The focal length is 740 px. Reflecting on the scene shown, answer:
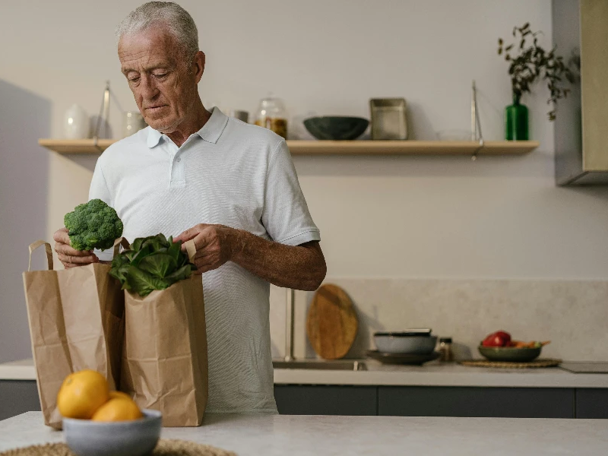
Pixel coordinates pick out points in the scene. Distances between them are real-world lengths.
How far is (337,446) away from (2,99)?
8.84ft

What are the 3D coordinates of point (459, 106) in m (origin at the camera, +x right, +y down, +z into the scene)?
(0.65, -0.51, 3.13)

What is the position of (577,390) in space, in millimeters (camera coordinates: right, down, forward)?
(896, 532, 2452)

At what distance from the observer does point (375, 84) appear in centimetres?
315

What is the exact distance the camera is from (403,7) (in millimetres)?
3175

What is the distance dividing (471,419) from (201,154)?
29.7 inches

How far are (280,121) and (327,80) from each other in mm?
319

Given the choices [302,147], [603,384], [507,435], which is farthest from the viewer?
[302,147]

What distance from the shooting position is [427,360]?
2701mm

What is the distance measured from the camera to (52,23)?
324 centimetres

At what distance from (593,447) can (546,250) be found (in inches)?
81.6

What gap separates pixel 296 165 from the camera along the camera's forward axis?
10.3 ft

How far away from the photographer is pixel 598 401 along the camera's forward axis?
8.00 feet

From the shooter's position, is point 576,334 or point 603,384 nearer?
point 603,384

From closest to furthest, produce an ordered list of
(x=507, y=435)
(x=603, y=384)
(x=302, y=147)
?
(x=507, y=435) < (x=603, y=384) < (x=302, y=147)

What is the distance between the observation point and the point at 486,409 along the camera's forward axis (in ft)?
8.02

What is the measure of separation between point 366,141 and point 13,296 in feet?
5.36

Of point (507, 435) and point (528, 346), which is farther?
point (528, 346)

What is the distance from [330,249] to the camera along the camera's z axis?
10.2ft

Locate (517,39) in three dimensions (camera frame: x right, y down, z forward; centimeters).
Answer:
(90, -79, 313)

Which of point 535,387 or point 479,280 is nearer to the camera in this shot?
point 535,387

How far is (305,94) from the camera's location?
3.17 metres

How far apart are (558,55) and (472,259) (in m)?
0.90
